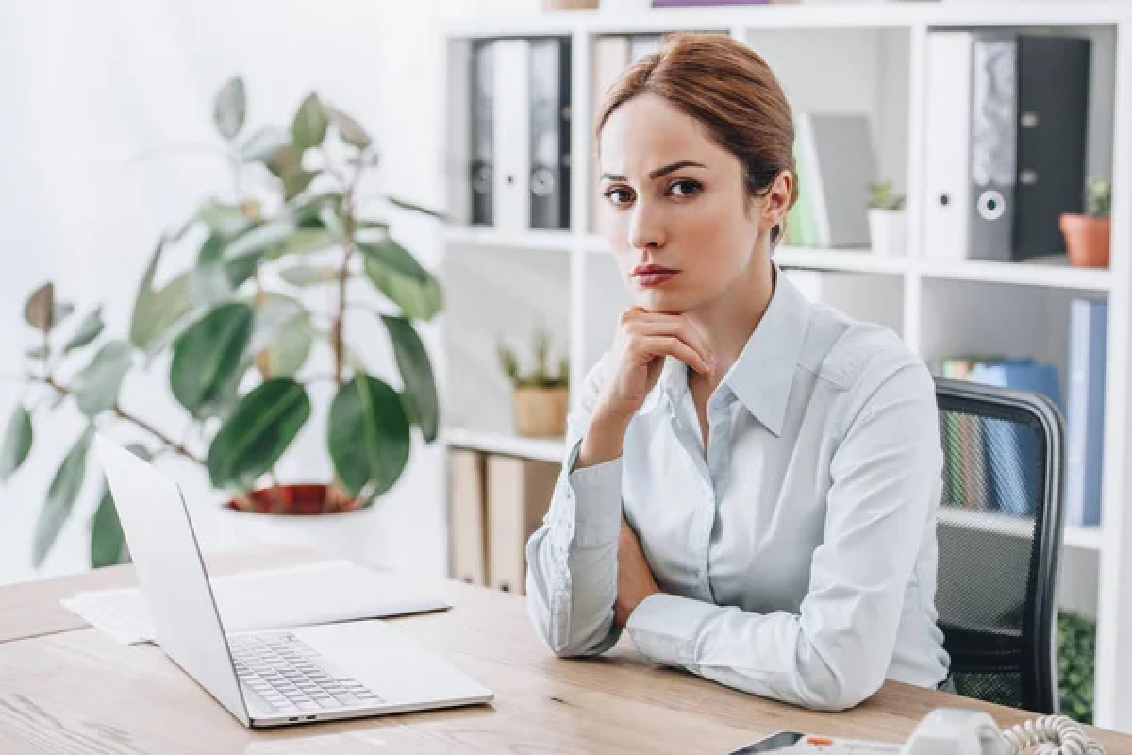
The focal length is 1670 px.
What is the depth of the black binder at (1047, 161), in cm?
277.1
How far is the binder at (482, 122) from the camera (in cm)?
348.2
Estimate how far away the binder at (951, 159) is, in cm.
280.7
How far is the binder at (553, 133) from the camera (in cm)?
335.4
